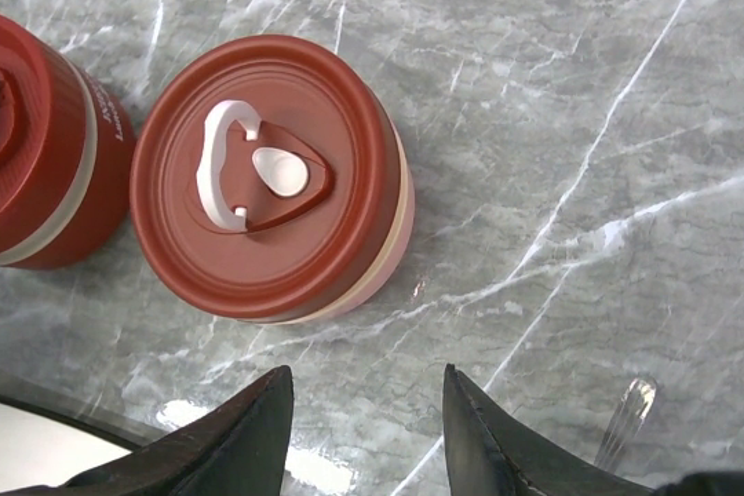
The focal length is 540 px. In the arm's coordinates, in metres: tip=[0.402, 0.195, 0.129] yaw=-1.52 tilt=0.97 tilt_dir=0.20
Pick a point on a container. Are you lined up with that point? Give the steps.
Container: at (32, 141)
Going straight down, the gripper lands at: (427, 370)
Offset right in the picture: about -0.164 m
Offset up in the picture: about 0.101 m
Picture right, in the arm's axes = (cos(yaw), sin(yaw)) = (cos(-1.52), sin(-1.52)) = (0.051, -0.999)
Picture up, in the arm's axes = (-sin(yaw), cos(yaw)) = (0.999, 0.051)
Move = offset right * picture right + offset up * picture up = -0.164 * (0.051, -0.999) + 0.101 * (0.999, 0.051) = (0.093, 0.169) m
New position = tip + move = (0.402, 0.195) + (0.093, 0.169) = (0.495, 0.364) m
Distance to move = sqrt(0.093^2 + 0.169^2) = 0.193 m
Lined up (within 0.02 m)? 0.193 >= 0.02, so no
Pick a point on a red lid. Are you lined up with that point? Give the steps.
Red lid: at (307, 247)
Going straight down, the gripper lands at: (427, 370)
Offset right in the picture: about -0.036 m
Offset up in the picture: about 0.049 m
Picture right, in the arm's axes = (cos(yaw), sin(yaw)) = (cos(-1.52), sin(-1.52)) = (0.051, -0.999)
Picture up, in the arm's axes = (-sin(yaw), cos(yaw)) = (0.999, 0.051)
Move = offset right * picture right + offset up * picture up = -0.036 * (0.051, -0.999) + 0.049 * (0.999, 0.051) = (0.047, 0.038) m
New position = tip + move = (0.402, 0.195) + (0.047, 0.038) = (0.449, 0.233) m
Distance to move = sqrt(0.047^2 + 0.038^2) = 0.060 m
Lined up (within 0.02 m)? 0.060 >= 0.02, so no
